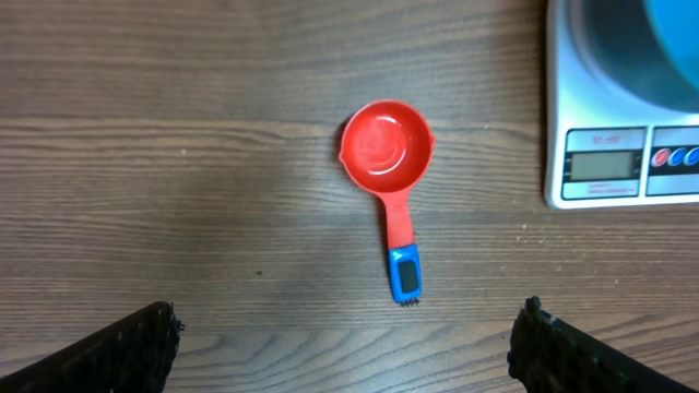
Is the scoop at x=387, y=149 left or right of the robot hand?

right

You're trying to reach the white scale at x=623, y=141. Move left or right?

right

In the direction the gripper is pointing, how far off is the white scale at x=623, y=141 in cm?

19.3

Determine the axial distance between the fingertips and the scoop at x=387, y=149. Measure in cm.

18.6

